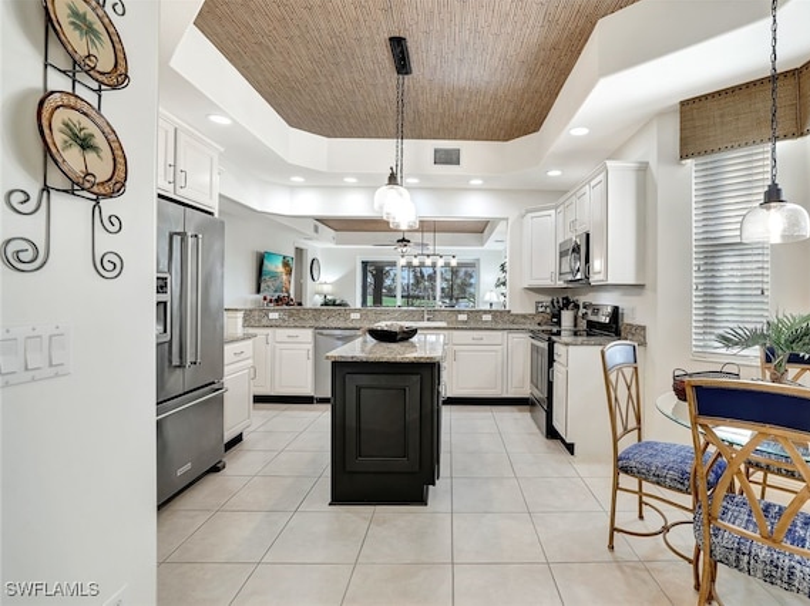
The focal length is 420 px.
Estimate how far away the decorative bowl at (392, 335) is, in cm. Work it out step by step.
Endpoints: (367, 333), (417, 332)
Physical size ≈ 35.6 cm
Size in pixels = √((417 - 367)² + (333 - 332)²) = 50 px
Depth = focal length · physical size / size in pixels = 420 · 35.6 / 50 = 299.0 cm
